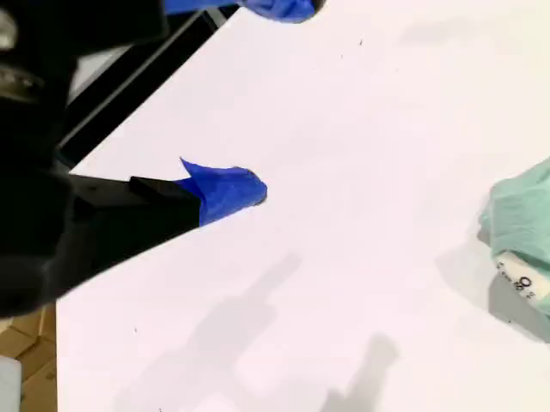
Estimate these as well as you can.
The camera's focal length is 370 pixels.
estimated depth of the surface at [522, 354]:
133 mm
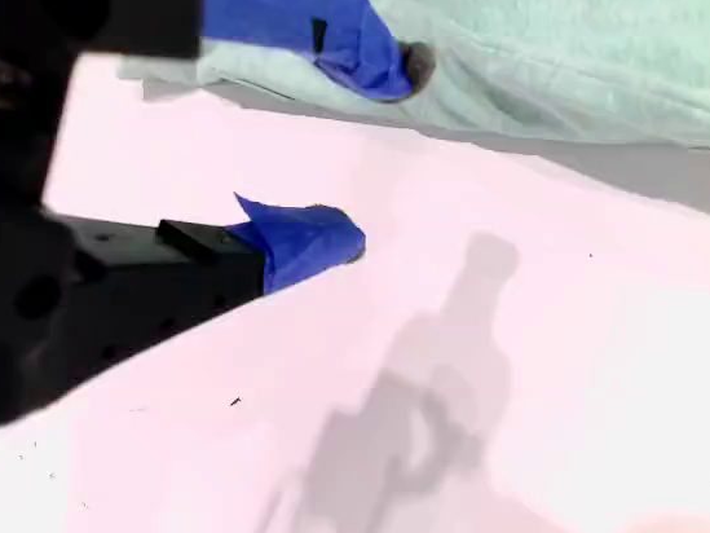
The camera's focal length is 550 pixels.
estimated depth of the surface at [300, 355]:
181 mm
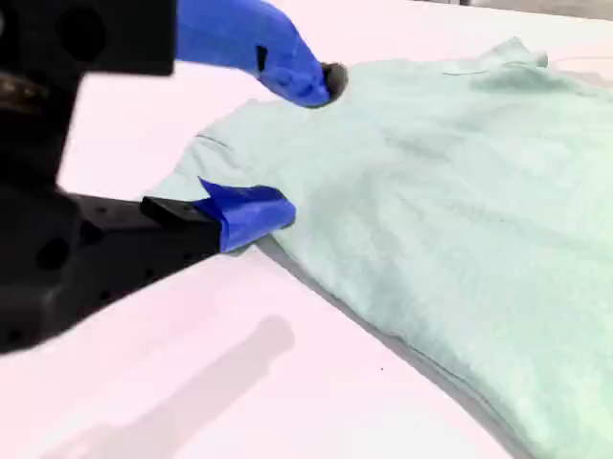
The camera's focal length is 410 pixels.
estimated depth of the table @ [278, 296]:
154 mm
